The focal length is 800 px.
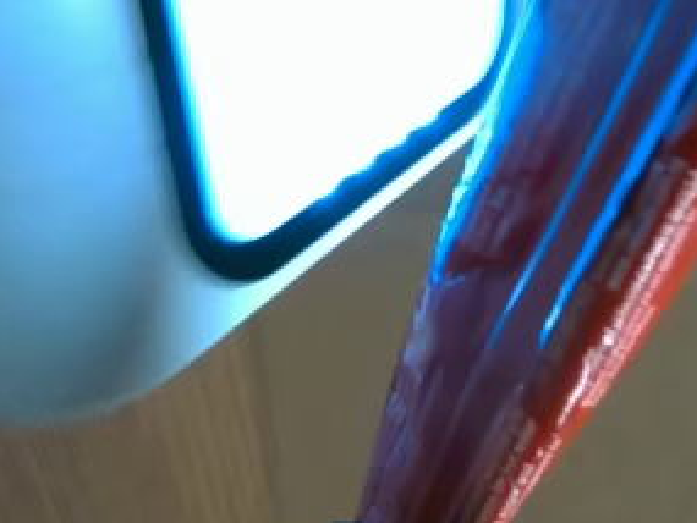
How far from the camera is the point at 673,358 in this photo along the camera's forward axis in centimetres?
25.6

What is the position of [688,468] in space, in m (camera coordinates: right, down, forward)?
(0.124, 0.076, 0.278)

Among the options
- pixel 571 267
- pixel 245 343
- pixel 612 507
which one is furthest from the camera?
pixel 612 507

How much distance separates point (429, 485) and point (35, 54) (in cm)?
5.6

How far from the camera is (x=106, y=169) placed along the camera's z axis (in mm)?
86

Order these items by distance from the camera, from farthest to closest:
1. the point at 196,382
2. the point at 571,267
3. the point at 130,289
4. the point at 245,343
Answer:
the point at 245,343
the point at 196,382
the point at 130,289
the point at 571,267

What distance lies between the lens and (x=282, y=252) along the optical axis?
11.1cm

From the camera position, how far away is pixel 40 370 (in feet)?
0.308

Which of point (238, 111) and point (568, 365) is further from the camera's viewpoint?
point (238, 111)

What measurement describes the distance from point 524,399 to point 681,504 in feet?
0.835

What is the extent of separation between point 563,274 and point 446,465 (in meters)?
0.023

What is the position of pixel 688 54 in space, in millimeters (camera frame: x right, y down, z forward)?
(28, -17, 63)

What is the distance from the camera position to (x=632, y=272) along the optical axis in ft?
0.221

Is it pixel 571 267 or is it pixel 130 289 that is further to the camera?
pixel 130 289

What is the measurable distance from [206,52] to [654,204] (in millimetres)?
51

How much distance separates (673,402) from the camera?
26.5 cm

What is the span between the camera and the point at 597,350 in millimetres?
70

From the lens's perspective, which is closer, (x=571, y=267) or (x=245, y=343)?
(x=571, y=267)

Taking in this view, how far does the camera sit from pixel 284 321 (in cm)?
29.5

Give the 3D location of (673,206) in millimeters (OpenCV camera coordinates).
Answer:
(28, -5, 65)

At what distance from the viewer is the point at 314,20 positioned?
103mm

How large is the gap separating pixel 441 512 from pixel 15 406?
0.052m

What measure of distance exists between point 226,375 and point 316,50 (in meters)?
0.172
